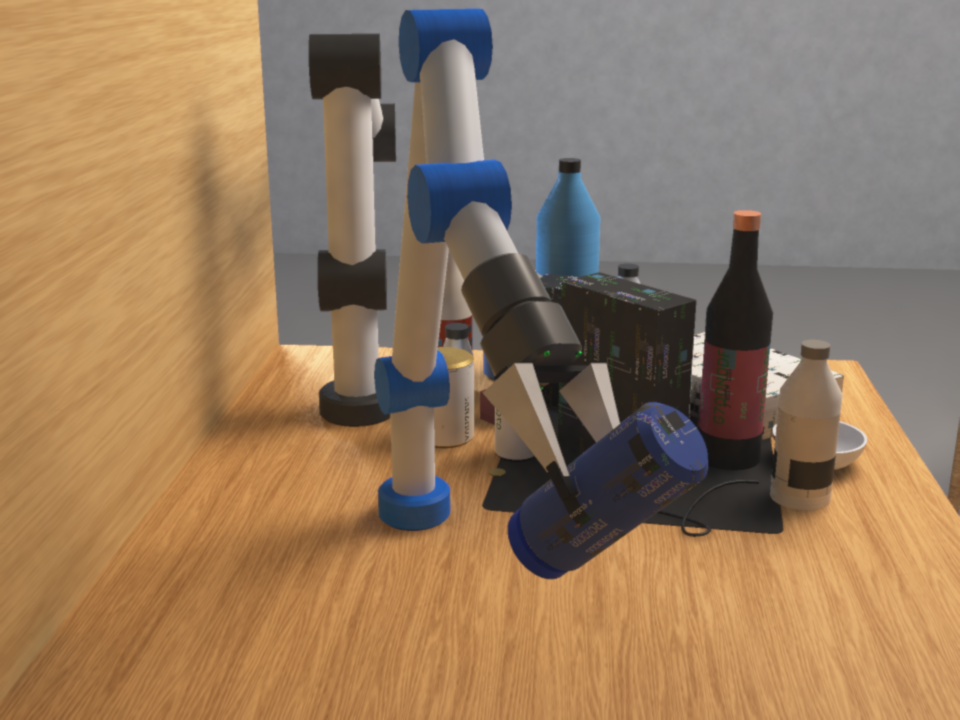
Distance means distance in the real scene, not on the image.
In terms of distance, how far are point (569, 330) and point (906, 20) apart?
424.5 centimetres

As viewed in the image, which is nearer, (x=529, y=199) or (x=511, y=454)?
(x=511, y=454)

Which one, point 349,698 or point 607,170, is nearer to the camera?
point 349,698

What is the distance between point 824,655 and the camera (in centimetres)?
101.1

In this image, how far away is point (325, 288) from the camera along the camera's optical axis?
143.6 cm

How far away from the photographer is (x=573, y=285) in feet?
4.45

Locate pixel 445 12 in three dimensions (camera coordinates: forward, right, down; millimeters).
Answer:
(964, -29, -290)

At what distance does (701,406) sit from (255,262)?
2.252ft

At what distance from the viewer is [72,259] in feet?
3.48

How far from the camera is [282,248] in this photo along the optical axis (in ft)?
16.71

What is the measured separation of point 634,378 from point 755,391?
147 mm

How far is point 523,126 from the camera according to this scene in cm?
481.0

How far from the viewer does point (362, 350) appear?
147.8 cm

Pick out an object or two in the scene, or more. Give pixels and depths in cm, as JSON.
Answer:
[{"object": "bottle", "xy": [736, 355], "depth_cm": 131.8}]

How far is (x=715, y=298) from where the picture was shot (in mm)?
1328

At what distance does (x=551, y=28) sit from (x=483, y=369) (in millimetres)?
3310

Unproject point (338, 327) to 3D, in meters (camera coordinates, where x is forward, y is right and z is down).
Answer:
(1.472, -0.181, -0.041)

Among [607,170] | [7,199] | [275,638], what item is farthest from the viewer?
[607,170]
